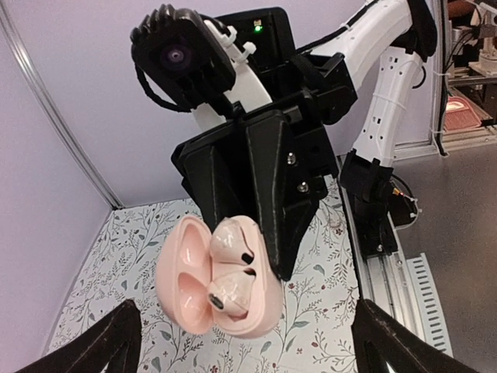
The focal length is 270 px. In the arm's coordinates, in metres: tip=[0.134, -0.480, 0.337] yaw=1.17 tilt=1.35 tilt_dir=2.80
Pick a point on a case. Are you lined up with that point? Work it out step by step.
Case: at (186, 288)
Going straight down, the gripper lands at: (247, 317)
Gap right in the image ~ -0.017 m
Gap up in the image ~ 0.005 m
Image right, in the arm's axes = (cos(yaw), sin(yaw)) = (cos(1.17), sin(1.17)) = (0.390, 0.921)
Image up, in the arm's axes = (-sin(yaw), cos(yaw)) = (-0.921, 0.390)
Move = gap right * image right + gap up * image up = -0.017 * (0.390, 0.921) + 0.005 * (-0.921, 0.390) = (-0.011, -0.014) m
New position = tip + move = (0.134, -0.480) + (-0.011, -0.014) = (0.123, -0.494) m
Length of the move = sqrt((-0.011)**2 + (-0.014)**2) = 0.018 m
Lined up (within 0.02 m)? 0.018 < 0.02, so yes
